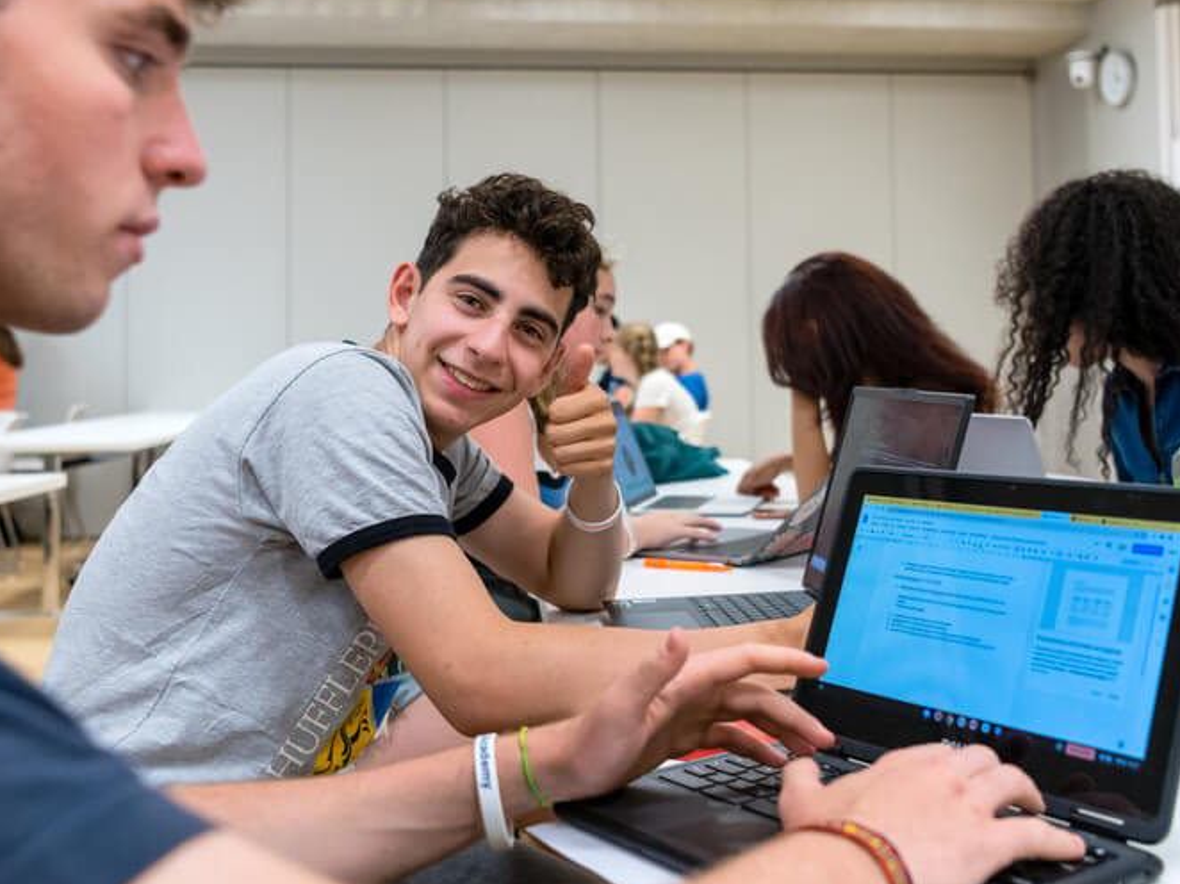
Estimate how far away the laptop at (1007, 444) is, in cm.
188.4
